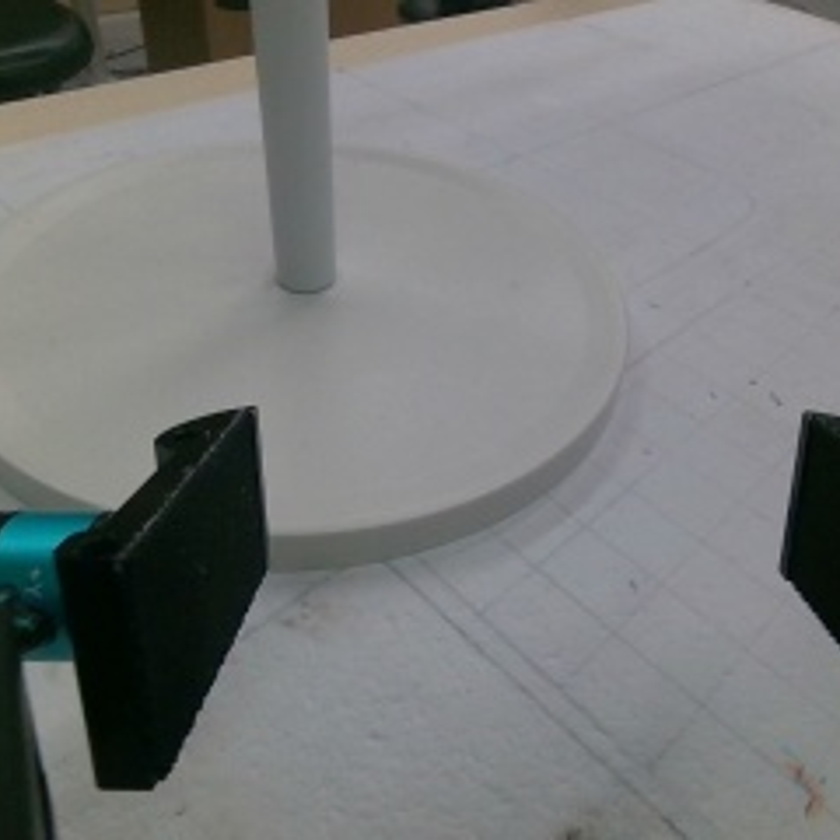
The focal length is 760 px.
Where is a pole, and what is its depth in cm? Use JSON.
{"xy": [299, 141], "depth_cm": 21.5}
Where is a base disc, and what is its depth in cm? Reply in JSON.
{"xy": [446, 369], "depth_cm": 22.2}
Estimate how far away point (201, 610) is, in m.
0.085
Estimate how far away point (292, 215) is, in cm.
22.8
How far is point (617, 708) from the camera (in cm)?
15.8
